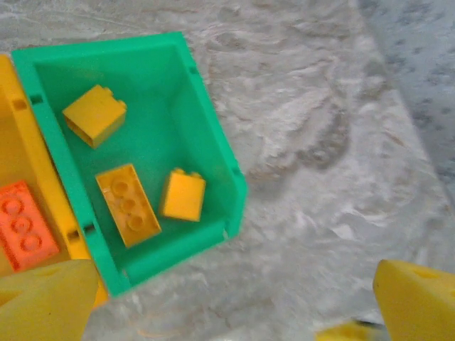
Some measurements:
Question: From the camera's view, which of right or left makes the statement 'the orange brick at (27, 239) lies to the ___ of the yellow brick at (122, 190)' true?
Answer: left

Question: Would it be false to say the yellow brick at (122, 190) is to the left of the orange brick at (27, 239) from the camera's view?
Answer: yes

